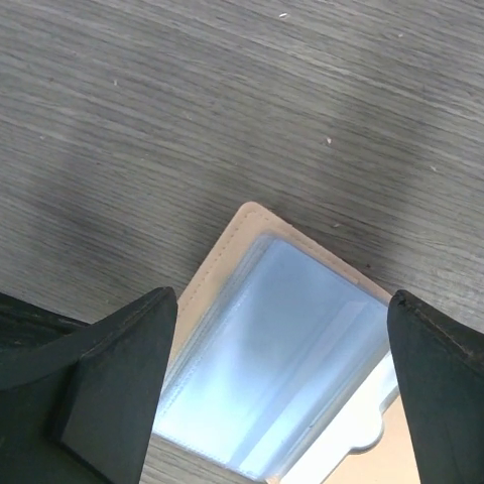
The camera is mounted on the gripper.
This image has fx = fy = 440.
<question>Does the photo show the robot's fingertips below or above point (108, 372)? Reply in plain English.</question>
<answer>The robot's fingertips appear above point (108, 372) in the photo.</answer>
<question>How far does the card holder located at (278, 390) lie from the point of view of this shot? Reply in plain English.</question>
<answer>From the viewpoint of this photo, the card holder is 17.6 centimeters away.</answer>
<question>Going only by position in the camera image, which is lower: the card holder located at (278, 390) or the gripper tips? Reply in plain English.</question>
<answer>In the camera image, the card holder located at (278, 390) appears lower than the gripper tips.</answer>
